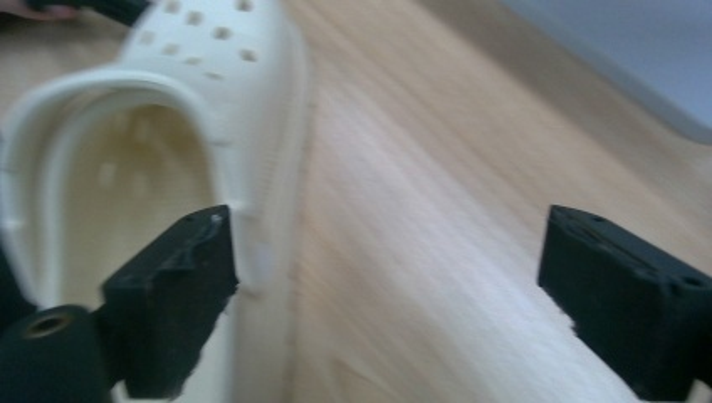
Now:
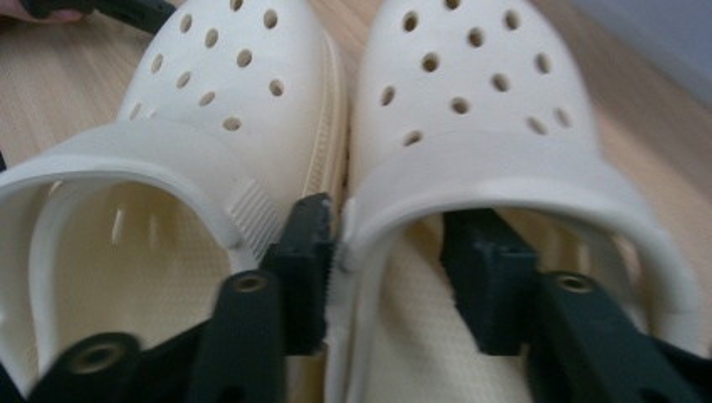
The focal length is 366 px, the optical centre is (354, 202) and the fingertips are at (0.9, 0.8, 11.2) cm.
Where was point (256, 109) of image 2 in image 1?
[233, 69]
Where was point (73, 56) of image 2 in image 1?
[63, 50]
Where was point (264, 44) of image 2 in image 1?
[239, 24]
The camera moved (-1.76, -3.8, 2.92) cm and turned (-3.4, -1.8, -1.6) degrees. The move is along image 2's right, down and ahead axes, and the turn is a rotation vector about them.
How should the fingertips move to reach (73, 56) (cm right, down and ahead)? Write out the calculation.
Match in image 1: (63, 50)
Lens distortion: small
With the camera's turn undone = (63, 50) rotated by (3.4, 1.8, 1.6) degrees = (78, 20)
Parallax in y = 20 - 56 = -36 px
Pixels from centre = 20 - 202 = -182 px
Depth = (focal length * move down - pixels from centre * move ahead) / parallax = (366 * (-3.8) - (-182) * 2.92) / (-36) = (-1390.8 - (-531.44)) / (-36) = -859.36 / (-36) = 23.9 cm
Right of the camera ~ -18.6 cm
Down from the camera ~ -9.7 cm
From the fingertips = (right, down, depth) - fingertips = (-18.6, -9.7, 23.9) - (0.9, 0.8, 11.2) = (-19.5, -10.5, 12.7) cm
Would the fingertips close on that exact spot? no
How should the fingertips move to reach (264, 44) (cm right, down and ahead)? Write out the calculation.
Match in image 1: (239, 24)
Lens distortion: small
With the camera's turn undone = (239, 24) rotated by (3.4, 1.8, 1.6) degrees = (254, -5)
Parallax in y = -5 - 44 = -49 px
Pixels from centre = -5 - 202 = -207 px
Depth = (focal length * move down - pixels from centre * move ahead) / parallax = (366 * (-3.8) - (-207) * 2.92) / (-49) = (-1390.8 - (-604.44)) / (-49) = -786.36 / (-49) = 16.0 cm
Right of the camera = (x - centre x) * depth / focal length = (264 - 354) * 16.0 / 366 = -3.9 cm
Down from the camera = (y - centre y) * depth / focal length = (44 - 202) * 16.0 / 366 = -6.9 cm
From the fingertips = (right, down, depth) - fingertips = (-3.9, -6.9, 16.0) - (0.9, 0.8, 11.2) = (-4.8, -7.7, 4.8) cm
Would the fingertips close on that exact spot? no
